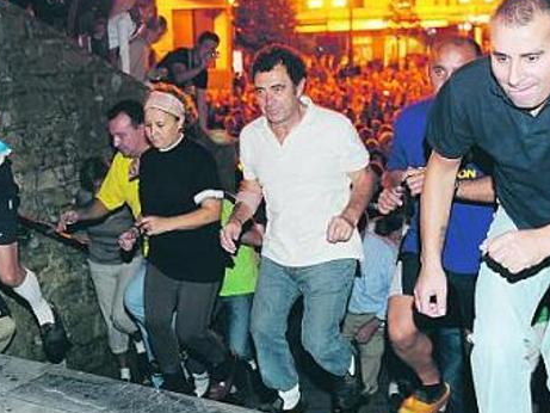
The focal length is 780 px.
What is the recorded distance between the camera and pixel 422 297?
11.0 ft

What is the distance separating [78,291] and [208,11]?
24.3 meters

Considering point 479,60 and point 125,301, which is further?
point 125,301

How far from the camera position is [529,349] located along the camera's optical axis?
3.24m

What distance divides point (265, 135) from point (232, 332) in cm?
179

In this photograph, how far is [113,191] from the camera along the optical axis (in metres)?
6.20

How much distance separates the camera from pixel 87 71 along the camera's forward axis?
810cm

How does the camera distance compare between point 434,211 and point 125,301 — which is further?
point 125,301

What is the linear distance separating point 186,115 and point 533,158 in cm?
283

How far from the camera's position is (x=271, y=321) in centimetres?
491

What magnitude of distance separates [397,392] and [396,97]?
1544 centimetres

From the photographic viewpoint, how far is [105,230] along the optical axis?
6.94 metres

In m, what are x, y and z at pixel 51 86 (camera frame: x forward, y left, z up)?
(7.64, 2.22, 1.19)

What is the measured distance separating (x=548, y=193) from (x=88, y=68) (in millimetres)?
5947

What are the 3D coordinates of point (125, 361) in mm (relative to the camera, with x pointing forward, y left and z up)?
(7295, 1408, -1459)

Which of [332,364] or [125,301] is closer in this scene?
[332,364]

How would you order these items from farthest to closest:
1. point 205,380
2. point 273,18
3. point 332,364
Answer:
point 273,18 > point 205,380 > point 332,364

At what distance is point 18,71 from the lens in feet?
23.7

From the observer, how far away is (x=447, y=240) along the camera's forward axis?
4544 millimetres

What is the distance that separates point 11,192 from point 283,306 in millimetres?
2211

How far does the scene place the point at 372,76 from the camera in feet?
88.7

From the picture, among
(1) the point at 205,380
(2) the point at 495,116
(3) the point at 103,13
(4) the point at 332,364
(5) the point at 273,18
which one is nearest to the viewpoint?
(2) the point at 495,116

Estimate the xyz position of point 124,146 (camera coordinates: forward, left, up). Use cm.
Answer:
(596, 116, 46)
